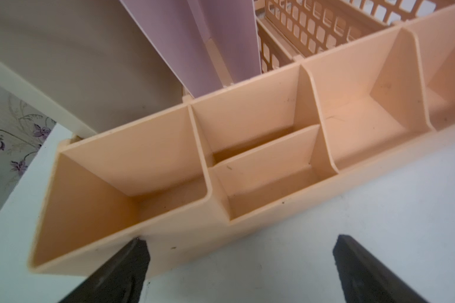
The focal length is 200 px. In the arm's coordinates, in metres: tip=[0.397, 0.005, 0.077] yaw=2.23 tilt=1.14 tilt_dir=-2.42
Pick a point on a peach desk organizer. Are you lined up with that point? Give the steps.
Peach desk organizer: at (268, 173)
Where the gripper would land, going straight down: (255, 265)
Offset right in the picture ≈ 0.016 m
Offset up in the picture ≈ 0.055 m
Picture right, in the arm's axes = (cos(yaw), sin(yaw)) = (cos(2.23), sin(2.23)) = (-0.612, 0.790)
Picture up, in the arm's axes = (-sin(yaw), cos(yaw)) = (-0.790, -0.612)
Move = offset right × picture right + offset up × picture up = 0.016 × (-0.612, 0.790) + 0.055 × (-0.790, -0.612) = (-0.053, -0.021) m
Target = tip + move = (0.397, 0.005) + (-0.053, -0.021) = (0.344, -0.016) m
Distance to move = √((-0.053)² + (-0.021)²) = 0.057 m
Lined up (within 0.02 m)? 0.057 ≥ 0.02, so no
